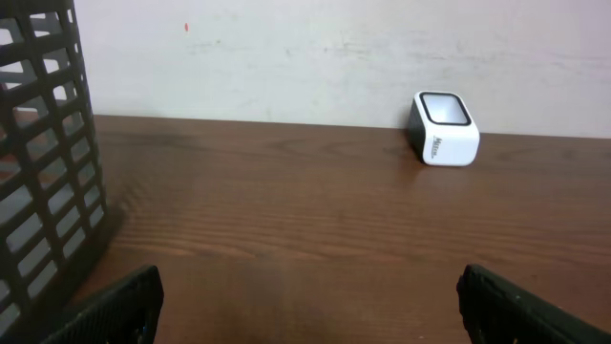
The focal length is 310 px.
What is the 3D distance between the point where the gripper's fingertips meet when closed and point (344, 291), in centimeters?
21.3

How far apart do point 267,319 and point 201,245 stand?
0.375 feet

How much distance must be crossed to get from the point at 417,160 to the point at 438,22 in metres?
0.24

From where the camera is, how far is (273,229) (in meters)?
0.36

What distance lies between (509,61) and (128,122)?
0.71 m

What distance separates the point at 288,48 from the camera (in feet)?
1.79

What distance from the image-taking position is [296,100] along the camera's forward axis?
59.4cm

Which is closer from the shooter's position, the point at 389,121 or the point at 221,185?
the point at 221,185

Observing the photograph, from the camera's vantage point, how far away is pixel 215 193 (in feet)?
1.34

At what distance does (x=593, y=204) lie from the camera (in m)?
0.43

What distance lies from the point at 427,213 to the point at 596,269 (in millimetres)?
179

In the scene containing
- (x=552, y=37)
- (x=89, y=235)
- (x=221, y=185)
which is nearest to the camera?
(x=89, y=235)

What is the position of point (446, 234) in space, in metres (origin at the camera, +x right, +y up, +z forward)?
(0.163, -0.073, 0.363)

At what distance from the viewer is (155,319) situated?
0.306ft

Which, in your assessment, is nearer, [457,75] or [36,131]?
[36,131]

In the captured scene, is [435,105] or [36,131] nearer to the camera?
[36,131]

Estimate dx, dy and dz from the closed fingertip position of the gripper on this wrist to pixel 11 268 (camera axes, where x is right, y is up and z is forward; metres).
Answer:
(-0.181, -0.025, 0.093)

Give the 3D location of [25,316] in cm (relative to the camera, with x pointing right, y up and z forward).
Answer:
(-19.2, -9.8, 20.9)

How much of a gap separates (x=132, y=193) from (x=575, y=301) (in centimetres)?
50.4

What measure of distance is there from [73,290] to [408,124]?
570 mm

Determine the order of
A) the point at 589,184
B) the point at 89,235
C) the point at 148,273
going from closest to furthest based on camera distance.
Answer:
the point at 148,273
the point at 89,235
the point at 589,184

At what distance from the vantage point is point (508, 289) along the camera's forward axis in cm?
7.5

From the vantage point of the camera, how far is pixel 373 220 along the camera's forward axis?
1.247 feet

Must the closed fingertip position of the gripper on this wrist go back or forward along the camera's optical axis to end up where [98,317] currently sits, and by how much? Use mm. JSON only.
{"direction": "back", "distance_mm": 25}

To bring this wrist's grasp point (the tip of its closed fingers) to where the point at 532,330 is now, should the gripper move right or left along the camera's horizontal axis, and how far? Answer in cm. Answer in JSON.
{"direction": "right", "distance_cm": 4.7}

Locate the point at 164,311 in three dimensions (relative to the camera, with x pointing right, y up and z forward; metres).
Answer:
(-0.123, -0.118, 0.263)

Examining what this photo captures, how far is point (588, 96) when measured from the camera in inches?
23.38
